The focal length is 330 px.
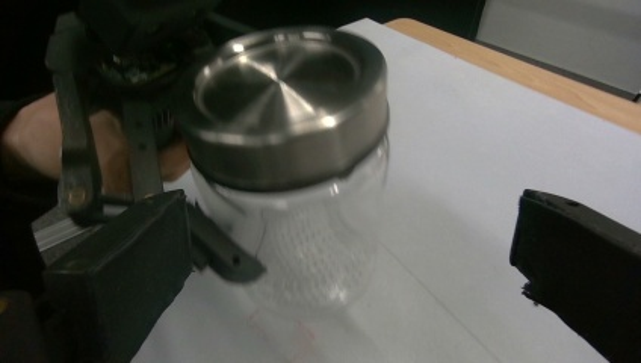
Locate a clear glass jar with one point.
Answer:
[310, 242]

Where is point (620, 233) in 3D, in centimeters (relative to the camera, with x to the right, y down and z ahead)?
(6.2, 1.1, 6.7)

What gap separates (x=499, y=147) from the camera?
34.4cm

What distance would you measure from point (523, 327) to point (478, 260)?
5.3 centimetres

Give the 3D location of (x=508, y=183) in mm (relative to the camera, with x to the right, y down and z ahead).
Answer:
(178, 3, 308)

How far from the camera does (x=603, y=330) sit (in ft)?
0.22

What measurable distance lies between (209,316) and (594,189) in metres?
0.35

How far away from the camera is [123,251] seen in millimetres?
61

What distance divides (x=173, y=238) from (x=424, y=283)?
210 millimetres

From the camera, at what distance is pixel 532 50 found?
157.4cm

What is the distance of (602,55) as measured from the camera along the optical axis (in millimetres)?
1385

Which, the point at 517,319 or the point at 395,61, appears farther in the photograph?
the point at 395,61

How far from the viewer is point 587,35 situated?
4.562 feet

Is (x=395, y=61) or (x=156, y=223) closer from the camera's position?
(x=156, y=223)

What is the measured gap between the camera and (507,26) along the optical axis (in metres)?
1.61

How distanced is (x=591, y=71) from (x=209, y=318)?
1850 millimetres

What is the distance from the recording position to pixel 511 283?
241 millimetres

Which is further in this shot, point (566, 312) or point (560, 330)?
point (560, 330)
